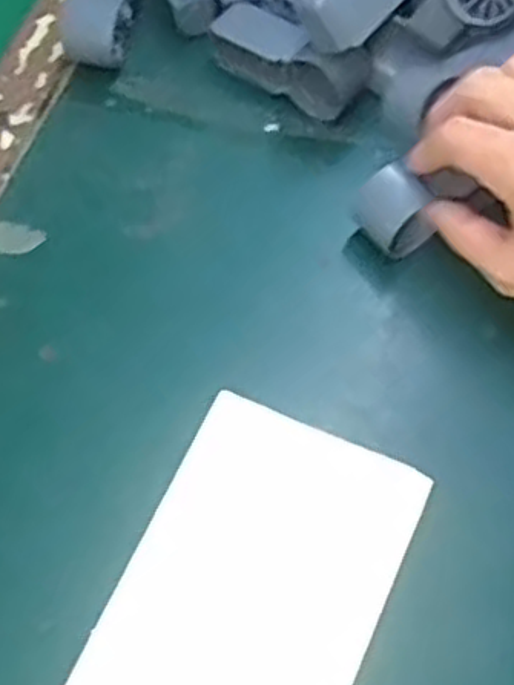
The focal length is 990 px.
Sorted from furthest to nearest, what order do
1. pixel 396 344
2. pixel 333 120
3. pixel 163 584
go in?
pixel 333 120, pixel 396 344, pixel 163 584

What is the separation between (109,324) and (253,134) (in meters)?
0.14

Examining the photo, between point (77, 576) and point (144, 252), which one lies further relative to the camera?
point (144, 252)

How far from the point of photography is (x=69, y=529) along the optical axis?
46.3 centimetres

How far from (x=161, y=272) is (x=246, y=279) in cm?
4.5

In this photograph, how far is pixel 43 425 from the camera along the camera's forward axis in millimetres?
482

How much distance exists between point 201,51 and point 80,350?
0.20 meters

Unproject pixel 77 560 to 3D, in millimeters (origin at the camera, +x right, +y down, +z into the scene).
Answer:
(-84, 101, 458)

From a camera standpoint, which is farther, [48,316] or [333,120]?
[333,120]

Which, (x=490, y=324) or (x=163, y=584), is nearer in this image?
(x=163, y=584)

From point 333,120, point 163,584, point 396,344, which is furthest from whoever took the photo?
point 333,120

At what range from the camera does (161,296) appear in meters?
0.51

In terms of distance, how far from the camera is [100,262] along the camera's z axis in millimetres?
521

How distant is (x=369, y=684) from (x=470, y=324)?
18.6 centimetres

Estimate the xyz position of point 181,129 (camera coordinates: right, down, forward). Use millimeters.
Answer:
(-43, -121, 561)

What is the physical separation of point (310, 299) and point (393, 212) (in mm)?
60

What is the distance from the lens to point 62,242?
524 mm

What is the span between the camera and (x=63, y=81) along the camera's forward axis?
57.4 centimetres

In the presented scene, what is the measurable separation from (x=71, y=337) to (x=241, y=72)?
0.624 ft

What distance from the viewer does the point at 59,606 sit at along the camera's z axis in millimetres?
447

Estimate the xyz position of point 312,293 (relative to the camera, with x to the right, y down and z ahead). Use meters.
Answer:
(0.028, -0.025, 0.511)

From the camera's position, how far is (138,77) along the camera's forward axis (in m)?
0.58

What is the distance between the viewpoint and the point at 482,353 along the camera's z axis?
493 millimetres
